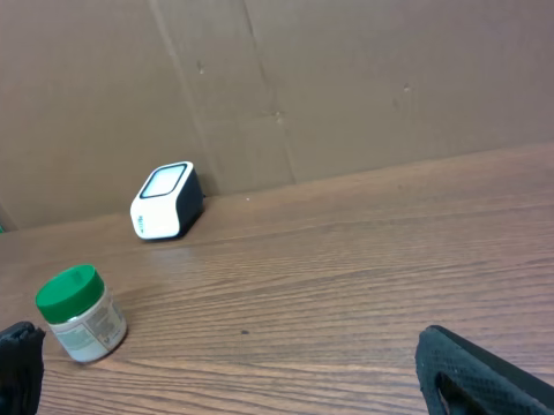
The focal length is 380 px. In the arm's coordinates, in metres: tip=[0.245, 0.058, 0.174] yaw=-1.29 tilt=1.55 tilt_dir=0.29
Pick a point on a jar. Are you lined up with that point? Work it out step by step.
Jar: pixel (74, 301)
Where the gripper would land if lowered vertically: below the picture
Offset right in the picture ≈ -0.208 m
Offset up in the picture ≈ 0.216 m
Picture right, in the arm's axes = (cos(yaw), sin(yaw)) = (cos(-1.29), sin(-1.29)) = (0.277, -0.961)
Picture up, in the arm's axes = (-sin(yaw), cos(yaw)) = (0.961, 0.277)
Move = offset right × picture right + offset up × picture up = -0.208 × (0.277, -0.961) + 0.216 × (0.961, 0.277) = (0.150, 0.260) m
Goal = tip + move = (0.245, 0.058) + (0.150, 0.260) = (0.395, 0.318) m
Length of the move = √(0.150² + 0.260²) = 0.300 m
Lined up (within 0.02 m)? 0.300 ≥ 0.02, so no
